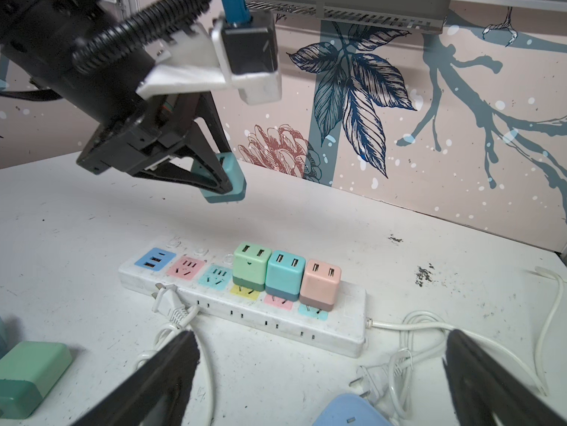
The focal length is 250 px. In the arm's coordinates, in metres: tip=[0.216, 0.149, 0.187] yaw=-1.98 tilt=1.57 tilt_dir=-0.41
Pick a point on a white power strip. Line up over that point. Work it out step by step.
White power strip: pixel (333, 331)
Where the gripper would land: below the image
Error right in the image ≈ 0.035 m
Error up in the image ≈ 0.120 m
Image right, in the arm's axes = (cos(yaw), sin(yaw)) = (cos(-1.98), sin(-1.98)) = (-0.398, -0.917)
Image up, in the arm's axes = (-sin(yaw), cos(yaw)) = (0.917, -0.398)
Move = error right * image right + error up * image up = 0.035 * (-0.398, -0.917) + 0.120 * (0.917, -0.398) = (0.096, -0.080) m
Goal = tip + move = (0.216, 0.149) + (0.096, -0.080) = (0.312, 0.069) m
Length of the move = sqrt(0.096^2 + (-0.080)^2) = 0.125 m
Already lined up (within 0.02 m)? 0.125 >= 0.02, so no
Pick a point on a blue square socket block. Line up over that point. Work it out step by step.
Blue square socket block: pixel (157, 259)
Where the gripper would land: below the image
Error right in the image ≈ -0.189 m
Error up in the image ≈ 0.194 m
Image right, in the arm's axes = (cos(yaw), sin(yaw)) = (cos(-1.98), sin(-1.98)) = (-0.398, -0.917)
Image up, in the arm's axes = (-sin(yaw), cos(yaw)) = (0.917, -0.398)
Move = error right * image right + error up * image up = -0.189 * (-0.398, -0.917) + 0.194 * (0.917, -0.398) = (0.253, 0.096) m
Goal = tip + move = (0.216, 0.149) + (0.253, 0.096) = (0.469, 0.245) m
Length of the move = sqrt(0.253^2 + 0.096^2) = 0.271 m
Already lined up (within 0.02 m)? 0.271 >= 0.02, so no
